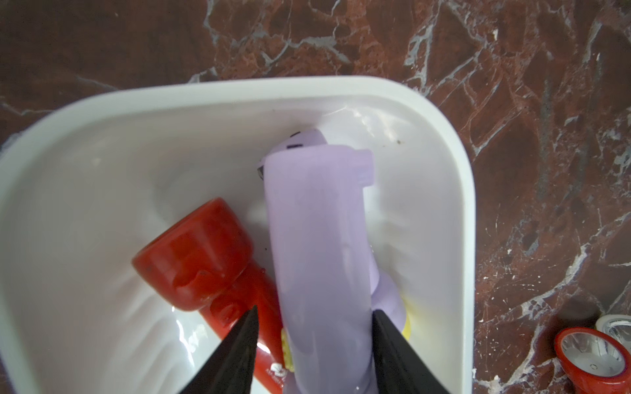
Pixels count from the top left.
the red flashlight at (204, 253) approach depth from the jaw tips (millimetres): 13
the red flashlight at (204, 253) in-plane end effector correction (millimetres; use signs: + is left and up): (47, 24)
